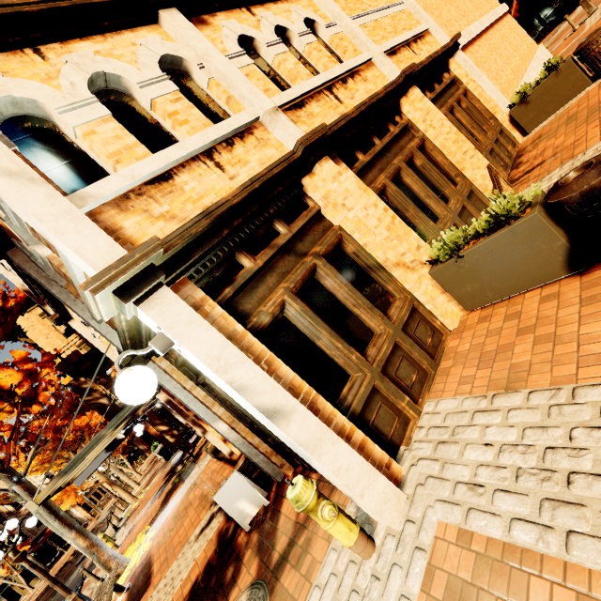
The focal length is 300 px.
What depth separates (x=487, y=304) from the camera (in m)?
4.17

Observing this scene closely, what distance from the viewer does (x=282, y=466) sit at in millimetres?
5172

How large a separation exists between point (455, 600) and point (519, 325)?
2.67m

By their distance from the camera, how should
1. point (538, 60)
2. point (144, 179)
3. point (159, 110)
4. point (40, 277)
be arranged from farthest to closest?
point (538, 60) > point (40, 277) > point (159, 110) > point (144, 179)

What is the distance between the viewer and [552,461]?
2.17 m

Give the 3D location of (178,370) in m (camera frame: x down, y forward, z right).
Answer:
(1.17, 5.02, -2.03)

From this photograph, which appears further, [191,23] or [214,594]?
[214,594]

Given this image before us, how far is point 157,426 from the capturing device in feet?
50.4

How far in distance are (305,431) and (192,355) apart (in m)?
1.23

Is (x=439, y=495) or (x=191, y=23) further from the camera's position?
(x=191, y=23)

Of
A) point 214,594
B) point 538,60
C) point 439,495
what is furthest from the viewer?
point 538,60

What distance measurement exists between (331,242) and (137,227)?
2.39 meters

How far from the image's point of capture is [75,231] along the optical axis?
2541 mm

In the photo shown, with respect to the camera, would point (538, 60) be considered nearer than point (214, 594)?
No

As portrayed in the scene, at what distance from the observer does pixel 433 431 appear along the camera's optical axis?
129 inches

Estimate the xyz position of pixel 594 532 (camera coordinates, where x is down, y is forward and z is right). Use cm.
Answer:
(134, 174, 170)

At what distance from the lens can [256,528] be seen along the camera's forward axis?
4.80 metres

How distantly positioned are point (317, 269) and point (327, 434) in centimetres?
201

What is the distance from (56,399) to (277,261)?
11.3 m

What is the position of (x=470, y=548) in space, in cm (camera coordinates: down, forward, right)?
(183, 221, 125)

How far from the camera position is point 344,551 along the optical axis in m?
3.06

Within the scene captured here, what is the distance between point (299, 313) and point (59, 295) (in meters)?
4.15

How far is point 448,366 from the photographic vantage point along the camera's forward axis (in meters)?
3.92
